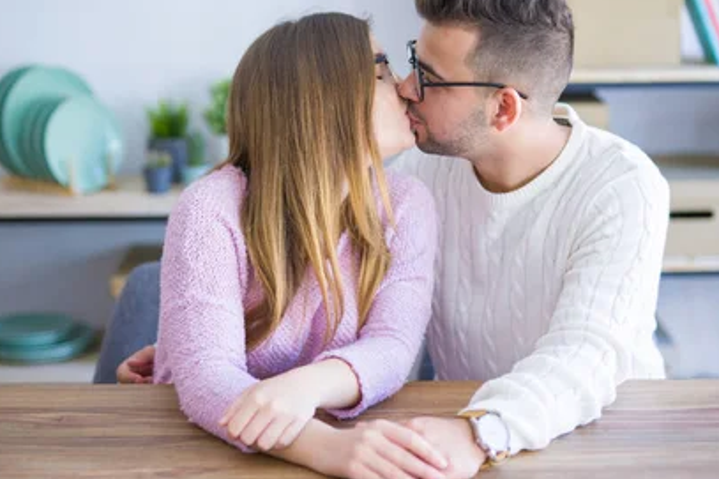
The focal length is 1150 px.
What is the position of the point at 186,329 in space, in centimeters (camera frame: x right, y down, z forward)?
(-21, 11, 142)

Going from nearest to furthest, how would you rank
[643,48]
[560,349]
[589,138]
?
[560,349], [589,138], [643,48]

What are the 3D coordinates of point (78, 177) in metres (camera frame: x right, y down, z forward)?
(-0.74, -0.16, 3.04)

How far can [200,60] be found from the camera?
321 cm

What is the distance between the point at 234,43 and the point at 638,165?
1.73 m

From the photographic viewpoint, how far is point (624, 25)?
282 cm

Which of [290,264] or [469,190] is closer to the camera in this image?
[290,264]

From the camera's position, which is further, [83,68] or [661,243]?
[83,68]

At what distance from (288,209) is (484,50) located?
412 millimetres

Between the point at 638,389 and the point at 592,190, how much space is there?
384 millimetres

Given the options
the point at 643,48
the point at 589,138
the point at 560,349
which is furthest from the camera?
the point at 643,48

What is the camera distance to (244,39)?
3187 mm

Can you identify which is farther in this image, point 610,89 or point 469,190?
point 610,89

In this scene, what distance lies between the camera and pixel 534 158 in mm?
1807

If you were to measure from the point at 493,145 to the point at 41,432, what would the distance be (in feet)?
2.70

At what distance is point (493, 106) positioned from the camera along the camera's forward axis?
1763 mm

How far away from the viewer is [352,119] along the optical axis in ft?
5.17

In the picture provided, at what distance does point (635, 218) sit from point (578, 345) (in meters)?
0.28

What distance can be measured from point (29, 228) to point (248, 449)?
2291 mm

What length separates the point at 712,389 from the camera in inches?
55.1

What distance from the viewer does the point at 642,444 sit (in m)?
1.25

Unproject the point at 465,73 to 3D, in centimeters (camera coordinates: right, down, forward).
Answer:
(16, -25, 174)

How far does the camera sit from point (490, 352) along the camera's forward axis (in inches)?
72.8
